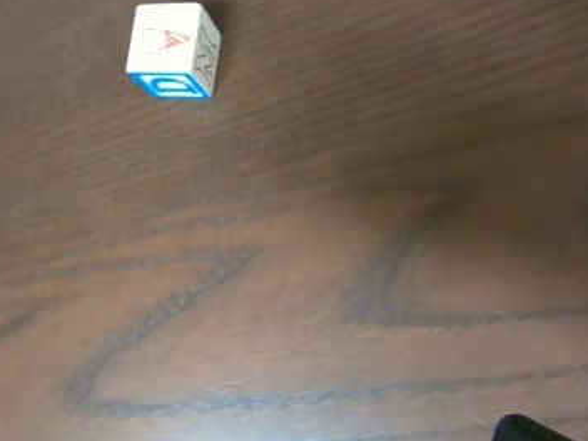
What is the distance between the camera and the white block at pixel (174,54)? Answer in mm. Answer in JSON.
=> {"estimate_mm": 223}
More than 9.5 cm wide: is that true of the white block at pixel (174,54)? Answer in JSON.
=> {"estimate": false}
